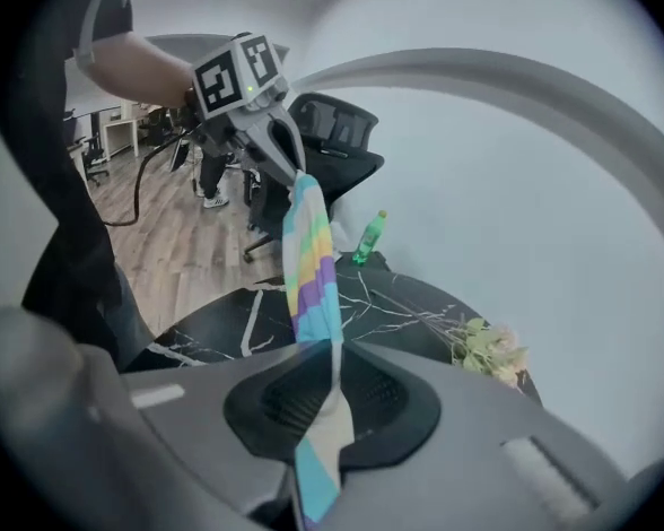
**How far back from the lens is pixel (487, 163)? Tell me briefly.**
I'd estimate 17.4 inches.

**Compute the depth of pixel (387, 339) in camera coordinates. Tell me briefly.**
9.4 inches, roughly.

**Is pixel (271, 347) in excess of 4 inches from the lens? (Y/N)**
Y

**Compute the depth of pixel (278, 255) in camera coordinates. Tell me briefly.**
About 51.3 inches from the camera.

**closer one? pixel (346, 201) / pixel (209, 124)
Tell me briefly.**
The closer one is pixel (209, 124).

